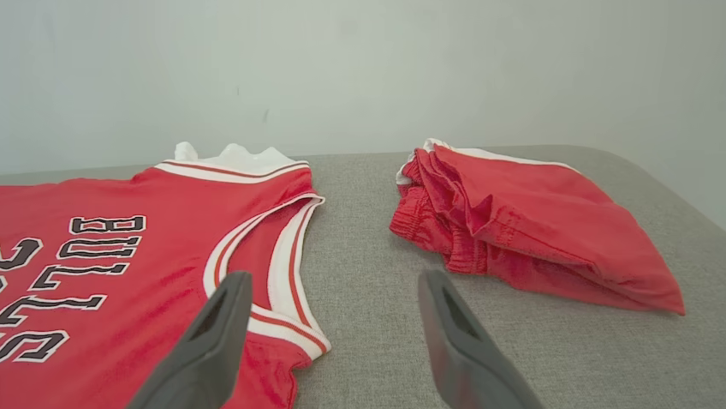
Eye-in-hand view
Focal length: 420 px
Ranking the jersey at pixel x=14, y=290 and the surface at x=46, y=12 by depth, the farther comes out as the surface at x=46, y=12.
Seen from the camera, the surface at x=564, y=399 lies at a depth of 204 millimeters.
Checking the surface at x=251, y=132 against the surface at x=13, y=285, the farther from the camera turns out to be the surface at x=251, y=132.
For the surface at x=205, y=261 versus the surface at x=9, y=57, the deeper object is the surface at x=9, y=57.
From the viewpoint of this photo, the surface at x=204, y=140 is 606 millimeters away.
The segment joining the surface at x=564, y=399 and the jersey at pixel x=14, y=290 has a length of 335 millimeters.
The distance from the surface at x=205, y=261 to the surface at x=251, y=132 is 359 millimeters.
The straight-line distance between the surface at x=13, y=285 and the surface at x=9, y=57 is 440 millimeters.
